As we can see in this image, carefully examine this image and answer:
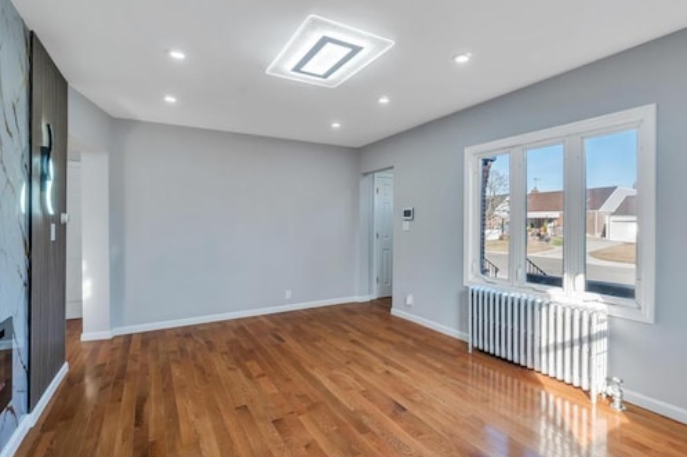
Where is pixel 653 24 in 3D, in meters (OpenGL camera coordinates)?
(2.06, 1.35, -2.14)

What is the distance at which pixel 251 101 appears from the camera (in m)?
3.84

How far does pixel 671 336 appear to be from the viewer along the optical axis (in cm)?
232

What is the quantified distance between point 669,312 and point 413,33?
2.65 m

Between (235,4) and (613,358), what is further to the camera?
(613,358)

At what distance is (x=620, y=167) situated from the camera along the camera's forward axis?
8.57ft

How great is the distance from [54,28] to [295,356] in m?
3.28

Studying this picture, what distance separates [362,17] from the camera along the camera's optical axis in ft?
7.19

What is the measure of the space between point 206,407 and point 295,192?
3444mm

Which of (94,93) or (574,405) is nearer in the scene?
(574,405)

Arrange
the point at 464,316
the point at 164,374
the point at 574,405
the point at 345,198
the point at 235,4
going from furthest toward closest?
the point at 345,198 > the point at 464,316 > the point at 164,374 > the point at 574,405 > the point at 235,4

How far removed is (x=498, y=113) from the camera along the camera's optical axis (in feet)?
11.8

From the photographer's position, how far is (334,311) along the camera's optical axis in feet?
18.2

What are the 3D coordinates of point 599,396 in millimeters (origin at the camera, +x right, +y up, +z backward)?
(2016, -1319, -2655)

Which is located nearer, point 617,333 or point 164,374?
point 617,333

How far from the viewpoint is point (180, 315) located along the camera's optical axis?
4934 millimetres

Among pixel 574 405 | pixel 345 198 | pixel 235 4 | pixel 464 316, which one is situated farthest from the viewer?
pixel 345 198

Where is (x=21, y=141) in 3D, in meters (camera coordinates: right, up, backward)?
(-2.07, 0.57, -2.44)

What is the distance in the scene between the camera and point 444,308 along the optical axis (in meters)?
4.35

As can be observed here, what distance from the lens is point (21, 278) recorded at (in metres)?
2.46

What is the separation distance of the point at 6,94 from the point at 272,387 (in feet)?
8.79

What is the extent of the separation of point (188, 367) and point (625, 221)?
4022 millimetres

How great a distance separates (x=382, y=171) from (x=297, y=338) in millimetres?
3096
